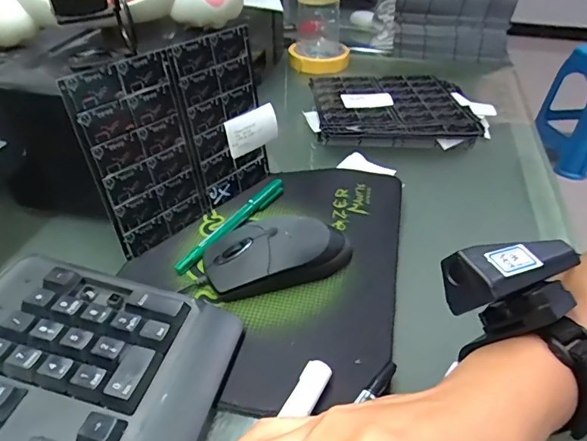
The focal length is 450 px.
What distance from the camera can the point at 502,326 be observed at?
0.227m

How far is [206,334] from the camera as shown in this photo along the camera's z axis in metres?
0.284

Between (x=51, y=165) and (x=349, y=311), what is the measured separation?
0.270m

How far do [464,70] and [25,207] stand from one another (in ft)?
2.132

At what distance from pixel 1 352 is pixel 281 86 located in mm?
548

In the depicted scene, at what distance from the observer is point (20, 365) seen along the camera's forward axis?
242mm

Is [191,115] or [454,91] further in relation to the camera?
[454,91]

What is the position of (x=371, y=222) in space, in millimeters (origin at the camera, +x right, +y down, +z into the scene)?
(67, 2, 389)

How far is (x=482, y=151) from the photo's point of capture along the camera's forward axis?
1.664 feet

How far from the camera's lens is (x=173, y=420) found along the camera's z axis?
9.55 inches

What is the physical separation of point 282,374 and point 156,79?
8.87 inches

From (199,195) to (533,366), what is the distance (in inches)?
11.05

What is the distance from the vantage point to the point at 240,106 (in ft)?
1.310

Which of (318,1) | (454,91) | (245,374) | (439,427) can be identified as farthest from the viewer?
(318,1)

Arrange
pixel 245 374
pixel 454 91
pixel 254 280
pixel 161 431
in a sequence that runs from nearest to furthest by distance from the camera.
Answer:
pixel 161 431 → pixel 245 374 → pixel 254 280 → pixel 454 91

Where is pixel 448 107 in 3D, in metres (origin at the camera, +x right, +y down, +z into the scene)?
(0.178, -0.129, 0.519)

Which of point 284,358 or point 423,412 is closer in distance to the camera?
point 423,412

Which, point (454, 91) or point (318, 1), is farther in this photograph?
point (318, 1)

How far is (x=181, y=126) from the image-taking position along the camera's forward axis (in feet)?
1.177

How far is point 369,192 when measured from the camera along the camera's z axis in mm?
410

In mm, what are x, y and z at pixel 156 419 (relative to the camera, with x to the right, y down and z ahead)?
(-73, 106, 240)

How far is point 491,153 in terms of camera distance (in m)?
0.503

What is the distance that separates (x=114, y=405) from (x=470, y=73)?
70.5cm
